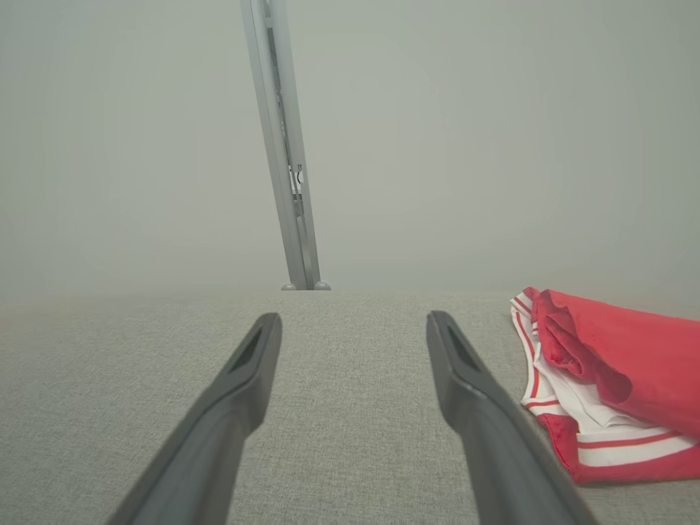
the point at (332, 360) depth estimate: 318 mm
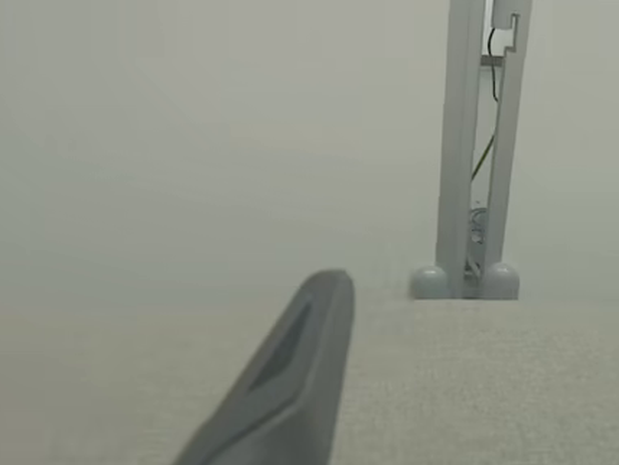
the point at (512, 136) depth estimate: 679 mm
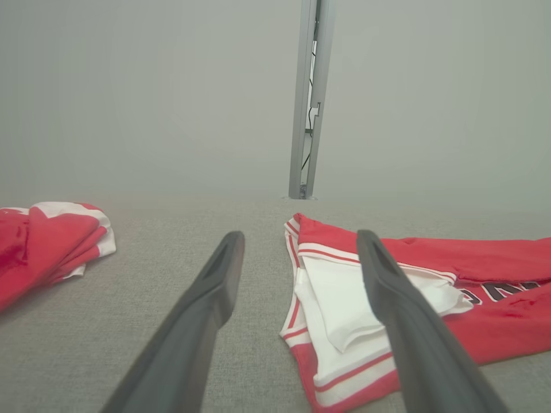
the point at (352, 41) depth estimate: 654 mm
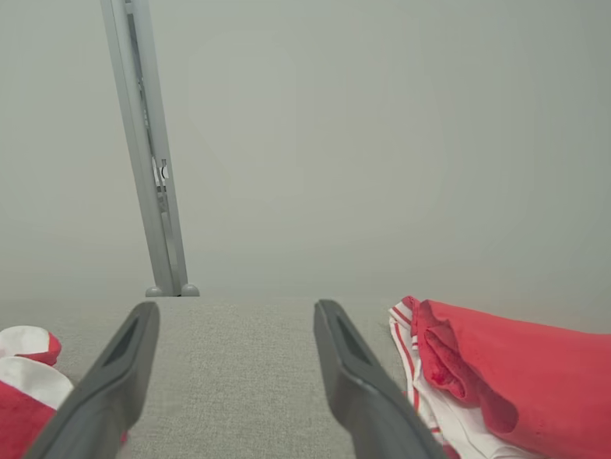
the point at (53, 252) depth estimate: 740 mm
